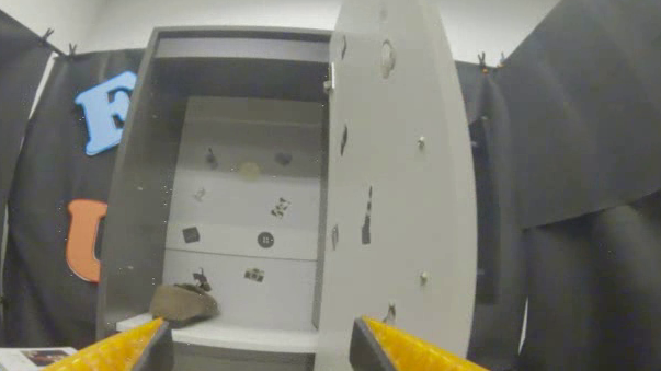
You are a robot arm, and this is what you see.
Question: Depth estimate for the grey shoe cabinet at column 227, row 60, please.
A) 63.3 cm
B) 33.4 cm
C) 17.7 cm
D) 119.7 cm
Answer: A

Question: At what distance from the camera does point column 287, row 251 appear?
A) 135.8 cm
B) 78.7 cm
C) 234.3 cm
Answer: B

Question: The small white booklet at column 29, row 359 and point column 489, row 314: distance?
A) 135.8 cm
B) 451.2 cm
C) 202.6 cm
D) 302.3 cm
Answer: A

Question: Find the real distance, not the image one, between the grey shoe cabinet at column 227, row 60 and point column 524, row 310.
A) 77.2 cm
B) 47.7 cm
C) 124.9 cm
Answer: C

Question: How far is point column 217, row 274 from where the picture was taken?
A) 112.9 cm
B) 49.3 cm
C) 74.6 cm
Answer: C

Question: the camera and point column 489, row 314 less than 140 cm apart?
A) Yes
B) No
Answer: A

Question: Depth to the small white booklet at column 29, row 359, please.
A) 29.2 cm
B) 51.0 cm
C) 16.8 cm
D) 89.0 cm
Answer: B

